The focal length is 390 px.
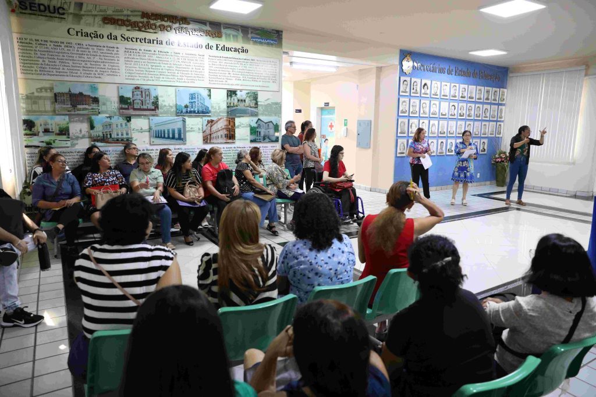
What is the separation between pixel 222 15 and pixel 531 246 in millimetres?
5688

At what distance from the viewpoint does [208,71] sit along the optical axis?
638 centimetres

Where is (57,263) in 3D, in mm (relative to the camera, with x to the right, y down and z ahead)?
(-2728, 741, 4383)

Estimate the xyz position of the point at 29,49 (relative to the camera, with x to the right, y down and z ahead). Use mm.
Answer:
(-3499, -1953, 5035)

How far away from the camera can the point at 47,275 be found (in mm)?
4043

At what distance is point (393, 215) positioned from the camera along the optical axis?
252 centimetres

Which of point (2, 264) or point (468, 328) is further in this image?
point (2, 264)

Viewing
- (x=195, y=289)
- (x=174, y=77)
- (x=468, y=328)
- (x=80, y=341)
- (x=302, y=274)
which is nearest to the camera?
(x=195, y=289)

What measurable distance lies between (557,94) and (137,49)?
32.4 ft

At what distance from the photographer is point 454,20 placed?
616 cm

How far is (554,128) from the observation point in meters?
9.94

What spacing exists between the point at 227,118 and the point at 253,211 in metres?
4.94

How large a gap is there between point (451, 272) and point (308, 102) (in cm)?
1250

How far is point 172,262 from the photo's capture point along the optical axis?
5.87ft

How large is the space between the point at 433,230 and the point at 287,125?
3.36 meters

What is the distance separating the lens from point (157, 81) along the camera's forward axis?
236 inches

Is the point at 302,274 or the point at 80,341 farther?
the point at 302,274

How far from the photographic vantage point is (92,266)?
5.57 ft

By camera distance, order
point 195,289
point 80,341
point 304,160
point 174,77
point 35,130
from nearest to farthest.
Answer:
point 195,289 < point 80,341 < point 35,130 < point 174,77 < point 304,160

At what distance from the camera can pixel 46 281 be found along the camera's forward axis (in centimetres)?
392

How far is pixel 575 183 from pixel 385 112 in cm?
513

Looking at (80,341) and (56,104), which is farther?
(56,104)

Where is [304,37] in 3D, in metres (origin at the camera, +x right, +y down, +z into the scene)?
(0.12, -3.05, 7.30)
